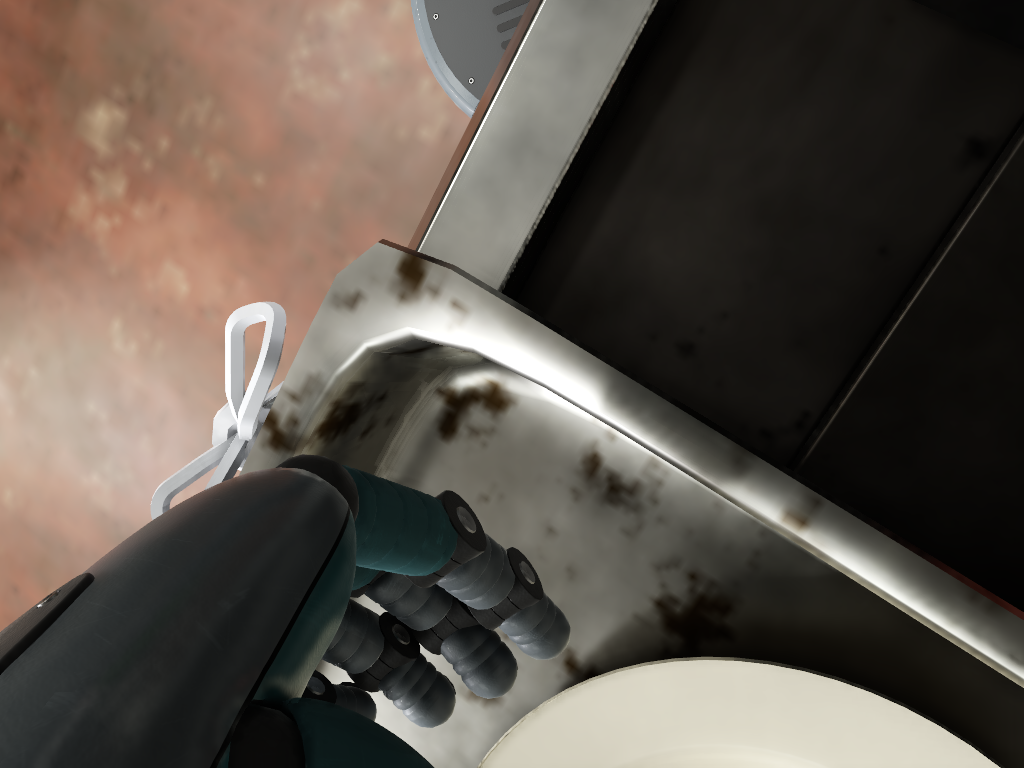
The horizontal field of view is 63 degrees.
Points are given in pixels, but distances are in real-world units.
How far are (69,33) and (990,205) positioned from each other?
170.1 centimetres

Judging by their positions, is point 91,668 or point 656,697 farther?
point 656,697

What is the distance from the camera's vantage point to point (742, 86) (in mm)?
290

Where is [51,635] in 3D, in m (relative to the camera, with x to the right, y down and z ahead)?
(-0.050, 0.028, 0.091)

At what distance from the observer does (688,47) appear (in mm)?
294

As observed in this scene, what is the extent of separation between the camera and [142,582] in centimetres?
9.9

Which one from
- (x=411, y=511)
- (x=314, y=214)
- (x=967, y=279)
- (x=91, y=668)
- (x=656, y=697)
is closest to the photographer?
(x=91, y=668)

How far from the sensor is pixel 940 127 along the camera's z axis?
27.1cm

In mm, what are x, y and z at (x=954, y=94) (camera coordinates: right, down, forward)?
(143, -93, 269)

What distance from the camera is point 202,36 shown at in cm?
143.6

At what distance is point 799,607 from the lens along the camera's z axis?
281 millimetres

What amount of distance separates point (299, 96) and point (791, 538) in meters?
1.345

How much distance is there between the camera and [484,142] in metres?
0.304

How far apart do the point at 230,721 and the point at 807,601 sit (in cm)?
23.5

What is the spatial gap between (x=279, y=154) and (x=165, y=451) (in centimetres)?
58.8

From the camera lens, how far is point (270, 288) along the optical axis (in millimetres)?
1438

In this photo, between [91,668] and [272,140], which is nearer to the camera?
[91,668]

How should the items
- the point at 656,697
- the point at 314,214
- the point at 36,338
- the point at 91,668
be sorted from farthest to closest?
the point at 36,338
the point at 314,214
the point at 656,697
the point at 91,668

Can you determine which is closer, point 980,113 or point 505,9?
point 980,113

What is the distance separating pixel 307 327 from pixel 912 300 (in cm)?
125.5

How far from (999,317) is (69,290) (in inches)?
65.65

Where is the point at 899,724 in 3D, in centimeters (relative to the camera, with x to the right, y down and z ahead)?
(11.8, 10.3, 25.3)

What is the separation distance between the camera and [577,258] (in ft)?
1.032
